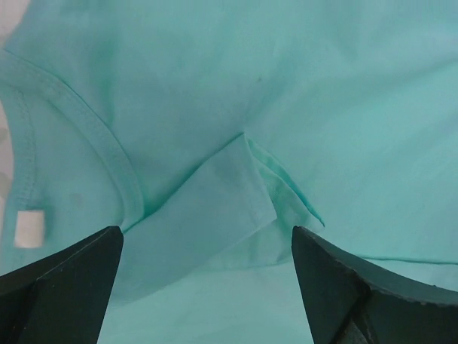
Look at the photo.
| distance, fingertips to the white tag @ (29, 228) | 12.9 cm |
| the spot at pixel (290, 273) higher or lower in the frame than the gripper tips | lower |
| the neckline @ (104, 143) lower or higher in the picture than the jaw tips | higher |
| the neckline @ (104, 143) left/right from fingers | left 6.8 cm |
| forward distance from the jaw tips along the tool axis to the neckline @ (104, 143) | 6.7 cm |
